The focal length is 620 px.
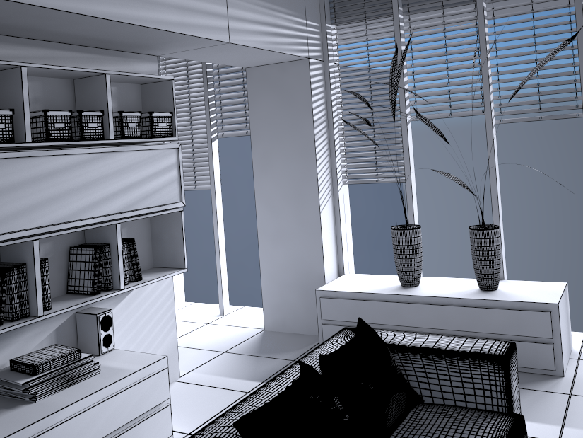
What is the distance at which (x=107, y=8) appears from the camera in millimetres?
2966

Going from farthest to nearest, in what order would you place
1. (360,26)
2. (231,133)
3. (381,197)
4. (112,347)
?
1. (381,197)
2. (231,133)
3. (360,26)
4. (112,347)

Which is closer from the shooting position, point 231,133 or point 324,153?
point 324,153

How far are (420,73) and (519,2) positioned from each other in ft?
3.34

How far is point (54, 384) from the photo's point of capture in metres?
3.04

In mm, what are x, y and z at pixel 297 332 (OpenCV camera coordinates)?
(45, 915, 5257)

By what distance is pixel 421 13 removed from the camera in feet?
16.5

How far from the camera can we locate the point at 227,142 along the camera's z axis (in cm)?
1221

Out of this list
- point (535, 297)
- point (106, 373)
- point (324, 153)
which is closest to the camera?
point (106, 373)

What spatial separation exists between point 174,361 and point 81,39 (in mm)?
2235

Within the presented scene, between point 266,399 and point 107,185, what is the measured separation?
60.0 inches

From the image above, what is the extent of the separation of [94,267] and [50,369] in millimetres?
598

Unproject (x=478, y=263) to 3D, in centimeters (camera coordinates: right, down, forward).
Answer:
(127, 30, 434)

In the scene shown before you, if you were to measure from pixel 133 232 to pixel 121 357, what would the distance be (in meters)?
0.83

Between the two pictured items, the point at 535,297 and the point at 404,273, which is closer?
the point at 535,297

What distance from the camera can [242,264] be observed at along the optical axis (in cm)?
1264

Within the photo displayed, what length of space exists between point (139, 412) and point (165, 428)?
24 cm

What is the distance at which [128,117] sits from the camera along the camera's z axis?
356 cm

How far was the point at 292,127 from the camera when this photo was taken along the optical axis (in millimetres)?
5011

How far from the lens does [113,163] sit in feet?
11.3

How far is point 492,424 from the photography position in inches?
108

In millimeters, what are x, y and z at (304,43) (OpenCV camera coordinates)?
(107, -1380, 4800)

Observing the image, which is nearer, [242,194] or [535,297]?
[535,297]
